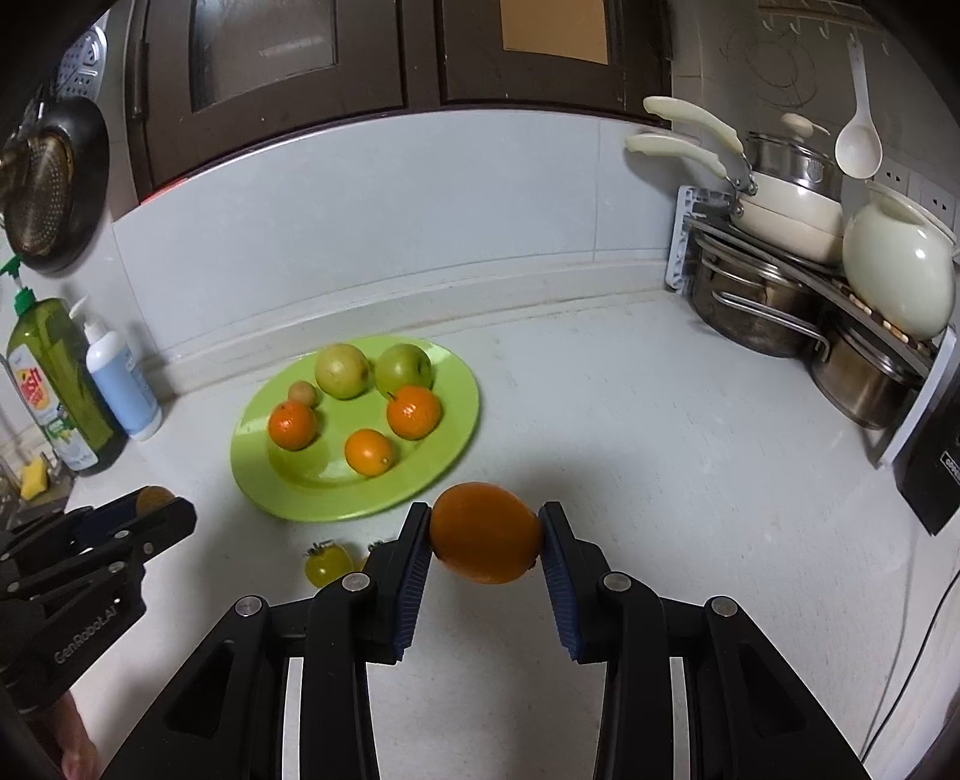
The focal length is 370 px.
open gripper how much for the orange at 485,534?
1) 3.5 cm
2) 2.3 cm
1) 3.5 cm
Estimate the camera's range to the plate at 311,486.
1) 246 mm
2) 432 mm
1) 246 mm
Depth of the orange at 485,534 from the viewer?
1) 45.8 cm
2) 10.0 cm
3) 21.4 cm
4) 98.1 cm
2) 10.0 cm
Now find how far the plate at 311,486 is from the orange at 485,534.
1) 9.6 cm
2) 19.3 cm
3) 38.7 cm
2) 19.3 cm
